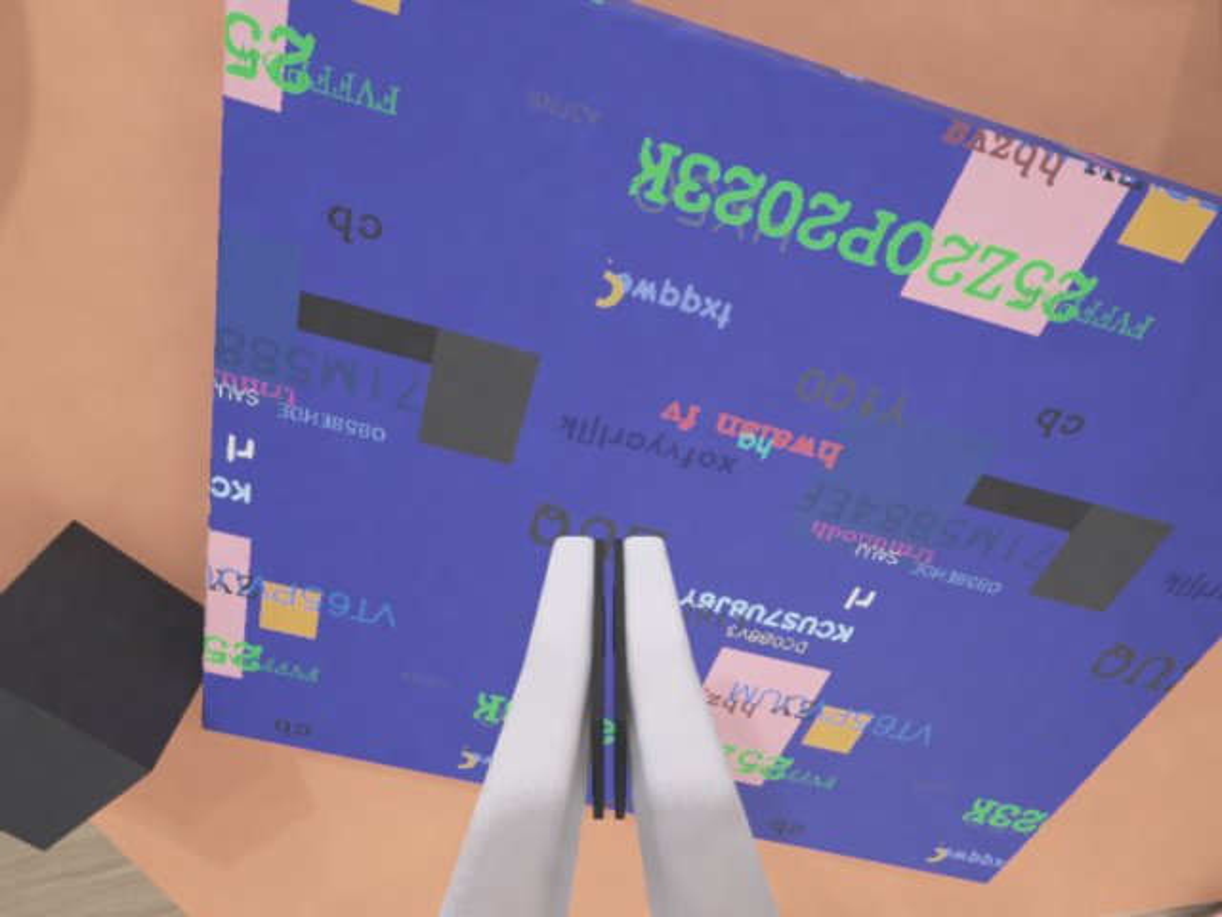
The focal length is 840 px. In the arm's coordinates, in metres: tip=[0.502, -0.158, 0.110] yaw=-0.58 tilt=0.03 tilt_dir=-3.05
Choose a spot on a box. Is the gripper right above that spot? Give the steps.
Box: at (718, 377)
Going straight down, the gripper lands at: (615, 413)
Offset right in the image ~ 0.017 m
Offset up in the image ~ 0.007 m
Image right, in the arm's axes = (cos(yaw), sin(yaw)) = (cos(-0.58), sin(-0.58)) = (0.836, -0.548)
Image up, in the arm's axes = (-sin(yaw), cos(yaw)) = (0.548, 0.836)
Move = offset right * image right + offset up * image up = 0.017 * (0.836, -0.548) + 0.007 * (0.548, 0.836) = (0.018, -0.003) m
Target = tip + move = (0.502, -0.158) + (0.018, -0.003) = (0.520, -0.161) m
Length of the move = sqrt(0.018**2 + (-0.003)**2) = 0.018 m
Lined up (within 0.02 m)? 0.018 < 0.02, so yes
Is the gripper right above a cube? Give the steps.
Cube: at (88, 682)
Going straight down, the gripper lands at: (615, 413)
Offset right in the image ~ -0.101 m
Offset up in the image ~ -0.055 m
Image right, in the arm's axes = (cos(yaw), sin(yaw)) = (cos(-0.58), sin(-0.58)) = (0.836, -0.548)
Image up, in the arm's axes = (-sin(yaw), cos(yaw)) = (0.548, 0.836)
Move = offset right * image right + offset up * image up = -0.101 * (0.836, -0.548) + (-0.055) * (0.548, 0.836) = (-0.115, 0.009) m
Target = tip + move = (0.502, -0.158) + (-0.115, 0.009) = (0.387, -0.149) m
Length of the move = sqrt((-0.115)**2 + 0.009**2) = 0.115 m
Lined up (within 0.02 m)? 0.115 >= 0.02, so no
